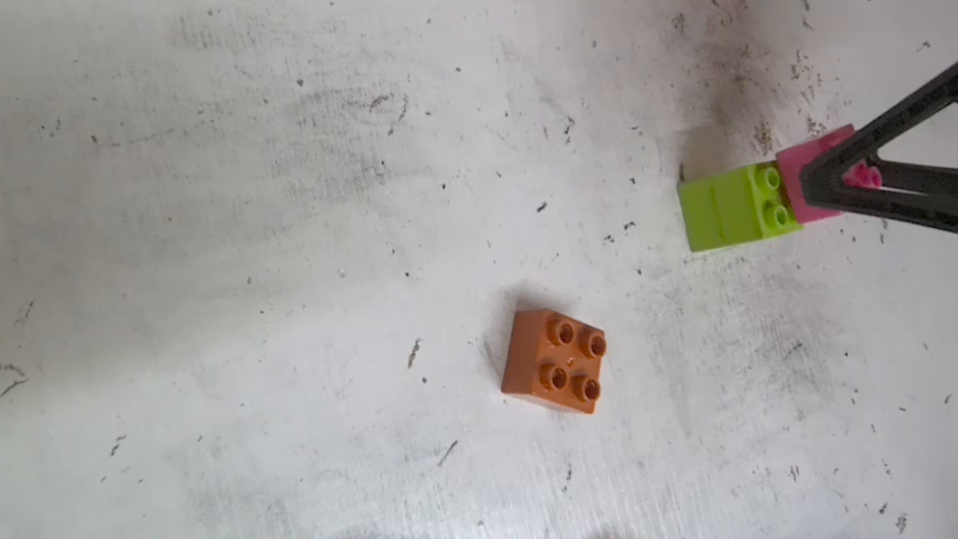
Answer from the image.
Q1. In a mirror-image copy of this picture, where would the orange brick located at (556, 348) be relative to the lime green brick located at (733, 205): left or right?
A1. right

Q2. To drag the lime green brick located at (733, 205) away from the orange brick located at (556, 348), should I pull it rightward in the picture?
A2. yes

